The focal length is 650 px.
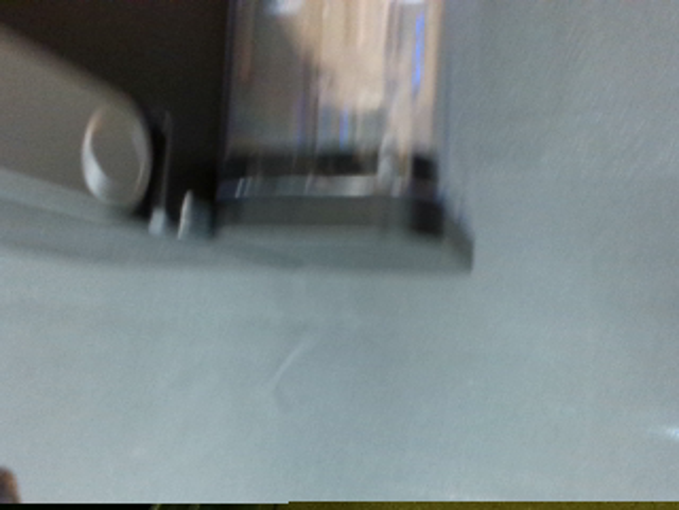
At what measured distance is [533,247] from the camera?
0.383 m

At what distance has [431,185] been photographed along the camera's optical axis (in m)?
0.195

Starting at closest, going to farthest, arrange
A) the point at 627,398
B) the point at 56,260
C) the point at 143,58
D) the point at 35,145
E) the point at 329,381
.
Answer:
the point at 35,145 → the point at 143,58 → the point at 627,398 → the point at 329,381 → the point at 56,260

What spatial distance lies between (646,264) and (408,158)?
0.228m

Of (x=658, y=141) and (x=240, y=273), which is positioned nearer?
(x=658, y=141)

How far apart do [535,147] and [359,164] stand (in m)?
0.229

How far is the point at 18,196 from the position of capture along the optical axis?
0.147 m

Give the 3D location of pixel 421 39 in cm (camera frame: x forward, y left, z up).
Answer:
(20.3, -2.2, 6.7)

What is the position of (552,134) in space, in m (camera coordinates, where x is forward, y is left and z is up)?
(0.389, -0.121, 0.071)

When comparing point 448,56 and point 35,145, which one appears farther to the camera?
point 448,56

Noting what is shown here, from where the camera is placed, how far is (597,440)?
35.9 centimetres

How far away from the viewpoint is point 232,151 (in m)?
0.211

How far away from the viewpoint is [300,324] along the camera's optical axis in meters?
0.414

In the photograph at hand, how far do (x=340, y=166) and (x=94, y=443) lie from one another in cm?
34.7

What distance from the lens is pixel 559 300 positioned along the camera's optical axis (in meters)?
0.374

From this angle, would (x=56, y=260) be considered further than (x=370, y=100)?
Yes

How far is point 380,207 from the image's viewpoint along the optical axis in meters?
0.190

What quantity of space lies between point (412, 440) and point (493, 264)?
0.380 ft

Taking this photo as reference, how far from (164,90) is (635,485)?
12.29 inches

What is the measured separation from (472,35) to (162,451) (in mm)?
338

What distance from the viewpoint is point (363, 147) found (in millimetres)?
195

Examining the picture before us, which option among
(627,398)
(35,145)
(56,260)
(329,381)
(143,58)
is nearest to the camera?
(35,145)

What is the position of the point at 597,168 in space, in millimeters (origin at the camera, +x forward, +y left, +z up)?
(378, -143, 49)
